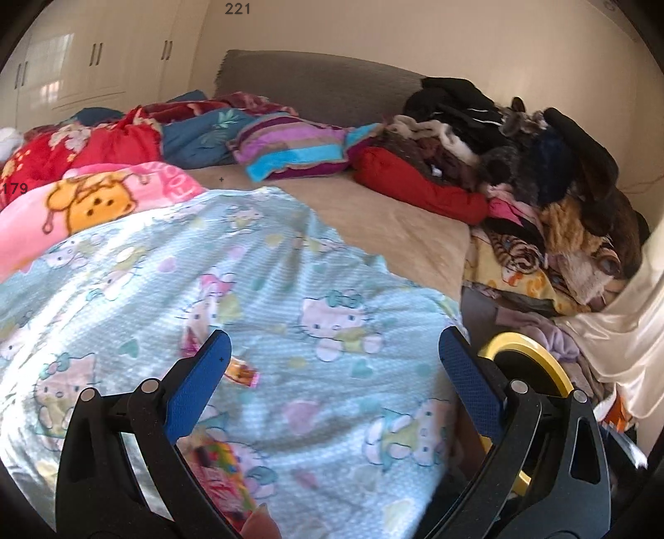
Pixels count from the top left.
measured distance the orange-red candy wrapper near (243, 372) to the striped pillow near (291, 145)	634 millimetres.
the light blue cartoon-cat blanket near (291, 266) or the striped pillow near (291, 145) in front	The light blue cartoon-cat blanket.
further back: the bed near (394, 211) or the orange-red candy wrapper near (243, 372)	The bed.
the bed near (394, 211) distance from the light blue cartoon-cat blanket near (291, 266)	450 millimetres.
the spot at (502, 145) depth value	739 millimetres.
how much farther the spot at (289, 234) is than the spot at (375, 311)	101 millimetres.
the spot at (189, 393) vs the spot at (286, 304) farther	The spot at (286, 304).
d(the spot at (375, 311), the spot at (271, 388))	177 millimetres.
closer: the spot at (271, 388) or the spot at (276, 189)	The spot at (271, 388).
